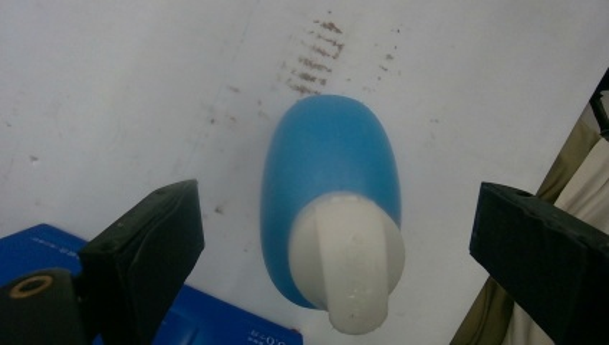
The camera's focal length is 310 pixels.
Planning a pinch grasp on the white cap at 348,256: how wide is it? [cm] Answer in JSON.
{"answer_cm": 3.2}
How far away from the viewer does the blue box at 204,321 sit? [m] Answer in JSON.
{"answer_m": 0.244}
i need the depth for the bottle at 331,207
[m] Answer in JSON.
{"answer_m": 0.087}
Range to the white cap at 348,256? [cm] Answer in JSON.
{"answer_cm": 7.8}
